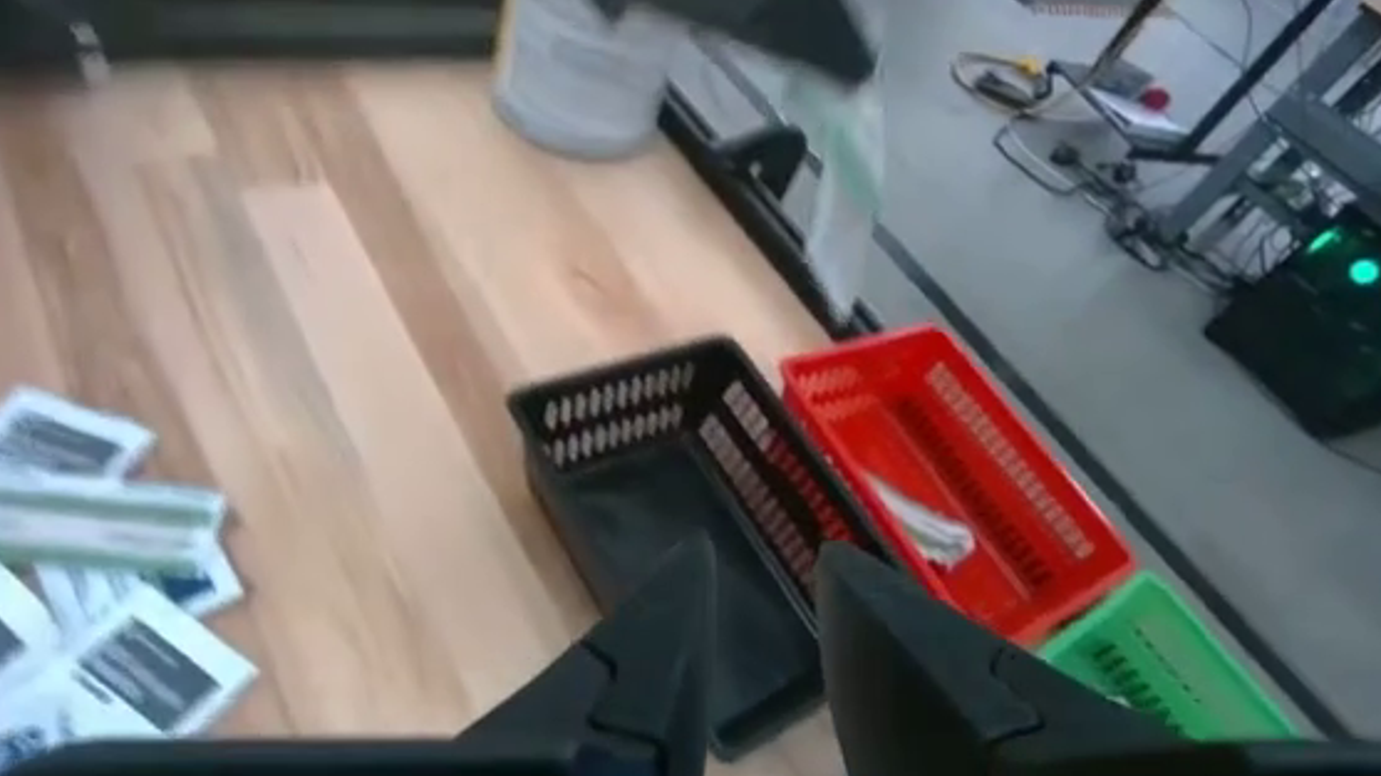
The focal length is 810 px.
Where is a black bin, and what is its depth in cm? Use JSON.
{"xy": [670, 457], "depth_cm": 38.0}
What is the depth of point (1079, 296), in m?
2.29
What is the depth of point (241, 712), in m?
0.26
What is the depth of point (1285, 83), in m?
2.66
